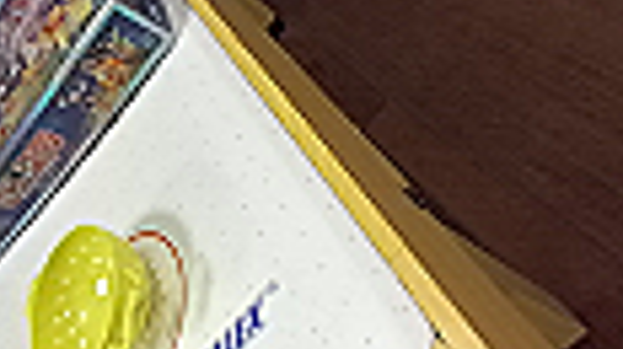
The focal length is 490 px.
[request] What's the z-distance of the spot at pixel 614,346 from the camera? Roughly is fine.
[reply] 80 cm
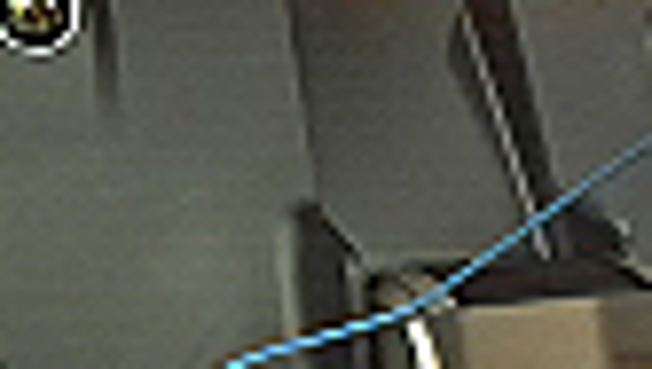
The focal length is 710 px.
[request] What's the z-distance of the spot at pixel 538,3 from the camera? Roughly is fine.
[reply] 60 cm
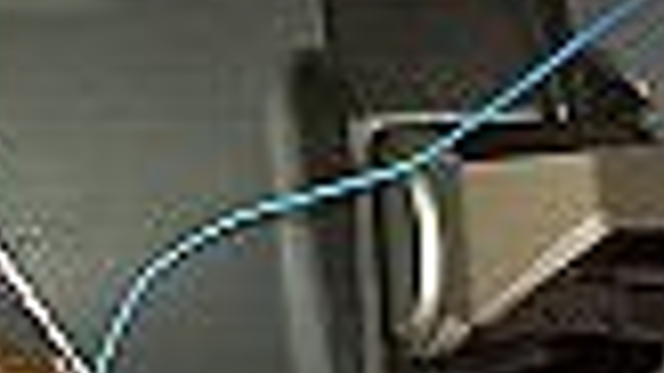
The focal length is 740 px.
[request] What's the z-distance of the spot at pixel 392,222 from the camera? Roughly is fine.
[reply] 43 cm
